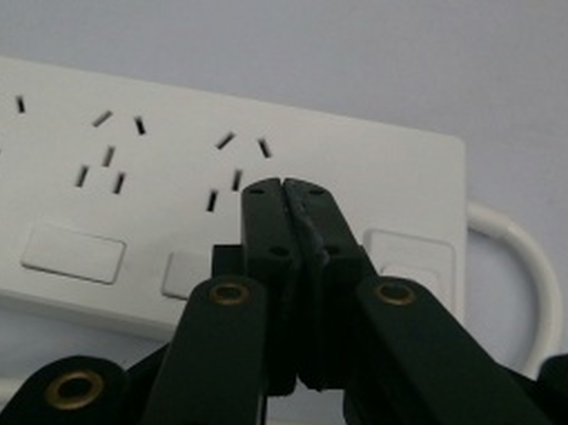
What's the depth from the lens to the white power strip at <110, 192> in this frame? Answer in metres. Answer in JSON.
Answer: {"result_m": 0.155}
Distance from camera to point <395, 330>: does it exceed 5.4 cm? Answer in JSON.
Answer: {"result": true}
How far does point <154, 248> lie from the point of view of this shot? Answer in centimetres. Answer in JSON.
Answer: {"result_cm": 14.8}
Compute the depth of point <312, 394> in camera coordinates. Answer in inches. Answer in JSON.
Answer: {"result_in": 6.1}
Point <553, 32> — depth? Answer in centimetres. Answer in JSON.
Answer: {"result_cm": 23.4}
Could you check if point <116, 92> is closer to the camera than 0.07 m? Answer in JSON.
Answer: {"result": false}
